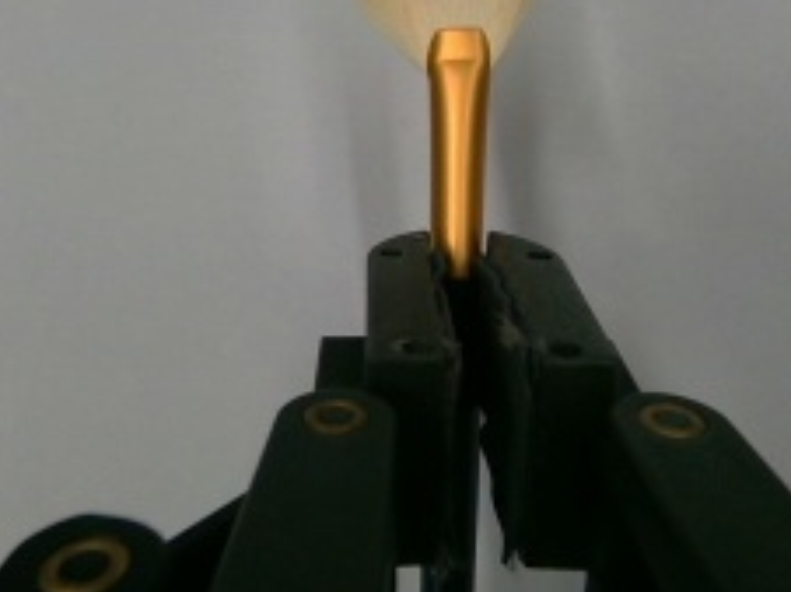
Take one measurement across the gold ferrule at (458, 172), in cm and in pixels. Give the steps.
True span ≈ 2.9 cm
Endpoints: (458, 29), (458, 278)
Span in pixels = 278 - 29 = 249 px
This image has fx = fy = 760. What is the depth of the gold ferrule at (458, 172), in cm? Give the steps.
Distance = focal length × true span / span in pixels = 760 × 2.9 / 249 = 8.9 cm
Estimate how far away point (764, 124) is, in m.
0.139
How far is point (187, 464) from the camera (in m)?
0.134
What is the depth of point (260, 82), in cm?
14.8
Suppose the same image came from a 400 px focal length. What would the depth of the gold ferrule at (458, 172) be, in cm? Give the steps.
Distance = focal length × true span / span in pixels = 400 × 2.9 / 249 = 4.7 cm
